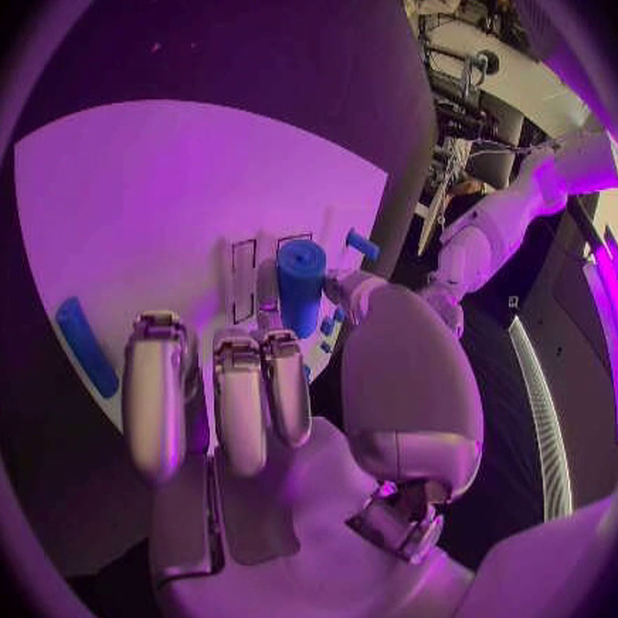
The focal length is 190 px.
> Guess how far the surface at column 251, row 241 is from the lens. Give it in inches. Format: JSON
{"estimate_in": 5.1}
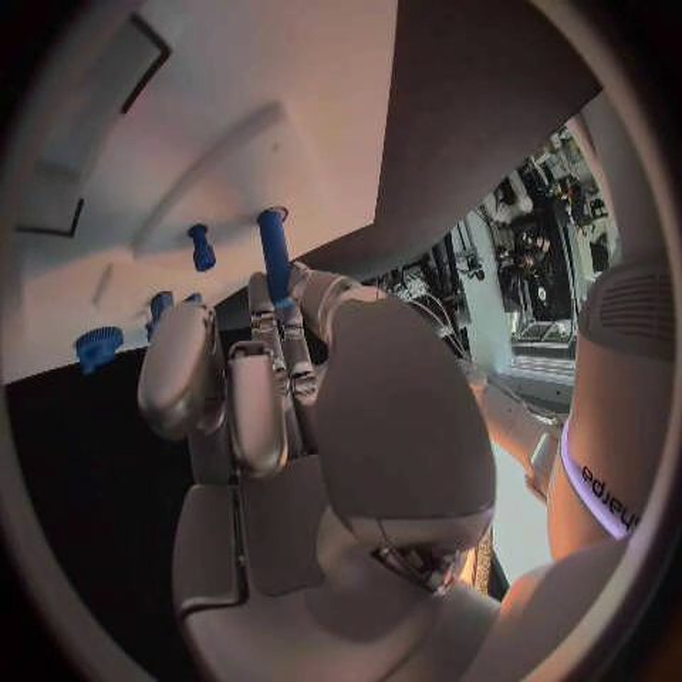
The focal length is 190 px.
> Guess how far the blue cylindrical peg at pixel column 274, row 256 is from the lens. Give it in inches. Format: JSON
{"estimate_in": 4.3}
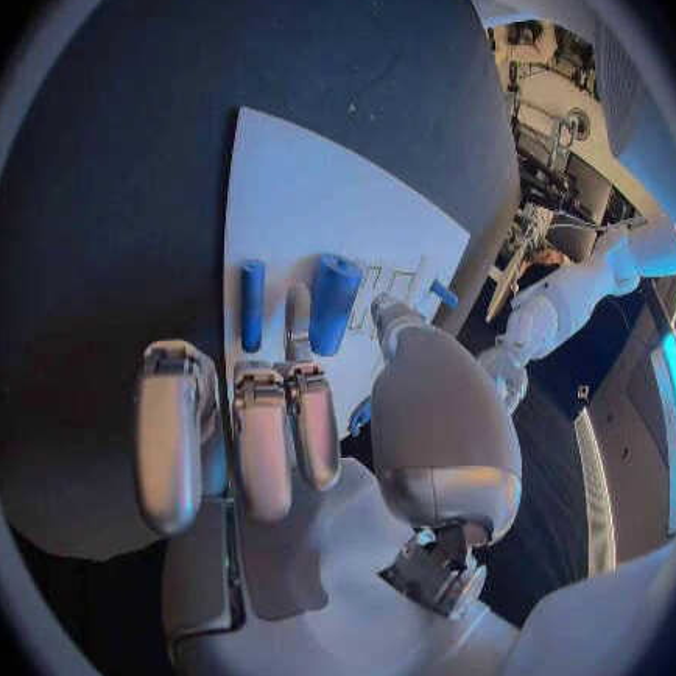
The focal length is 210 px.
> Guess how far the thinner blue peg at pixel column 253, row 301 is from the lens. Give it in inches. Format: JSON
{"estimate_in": 4.5}
